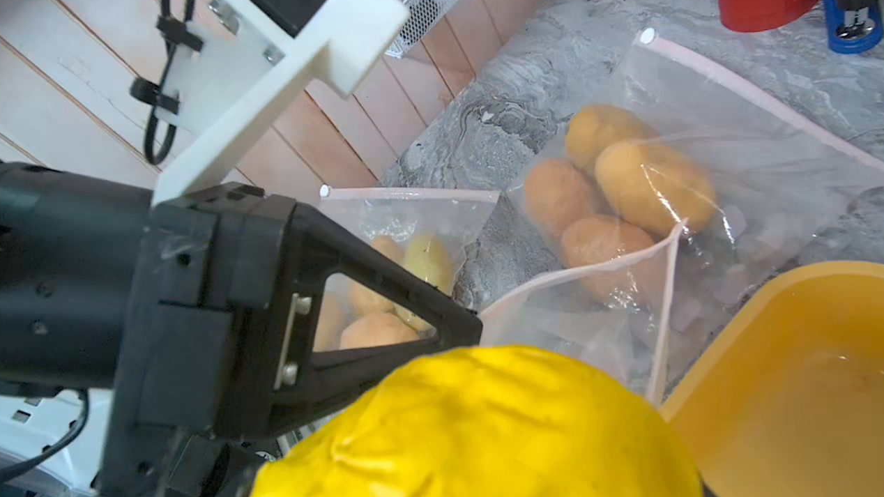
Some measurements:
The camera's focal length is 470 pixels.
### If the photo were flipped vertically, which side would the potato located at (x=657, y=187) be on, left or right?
right

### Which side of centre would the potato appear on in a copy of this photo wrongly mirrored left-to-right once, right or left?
left

